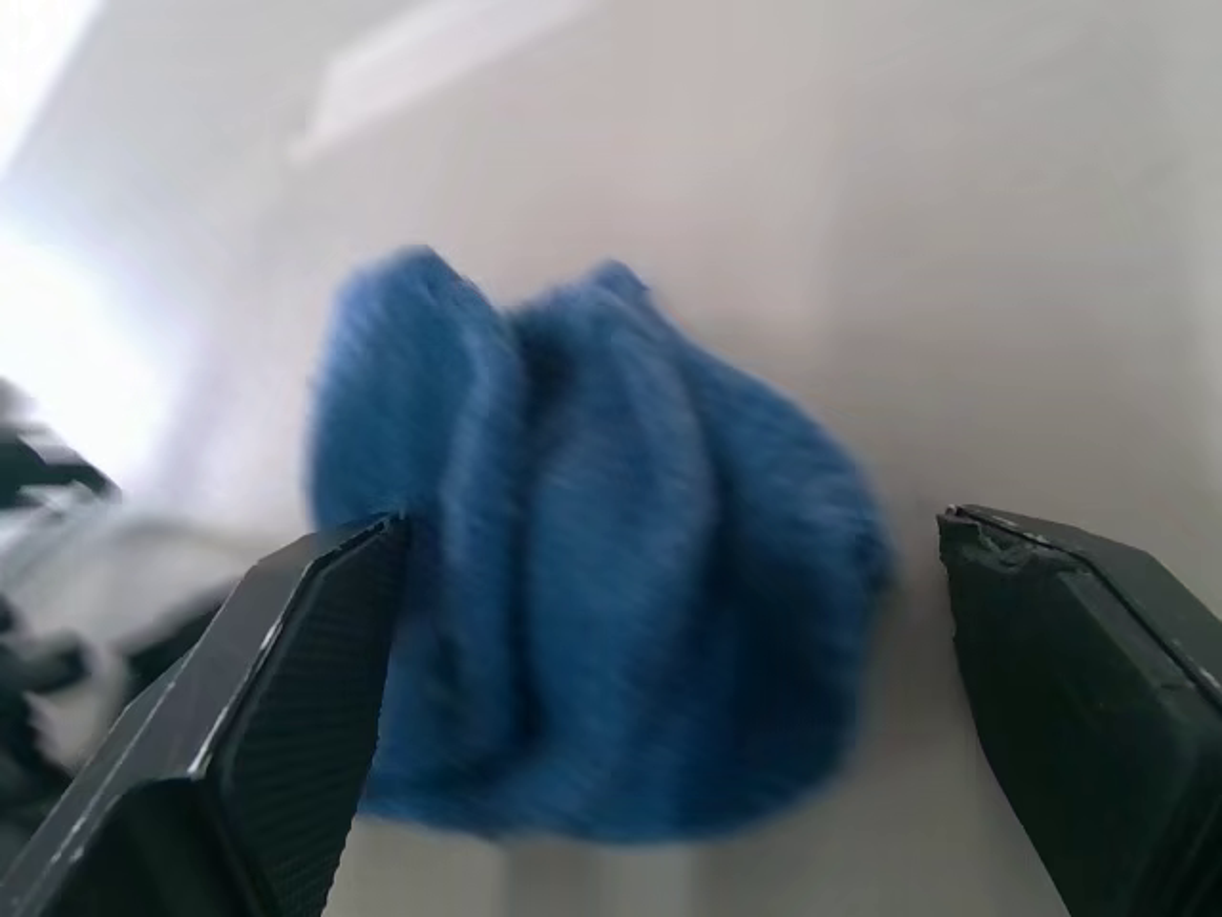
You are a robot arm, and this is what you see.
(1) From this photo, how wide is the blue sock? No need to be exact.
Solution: 58 mm
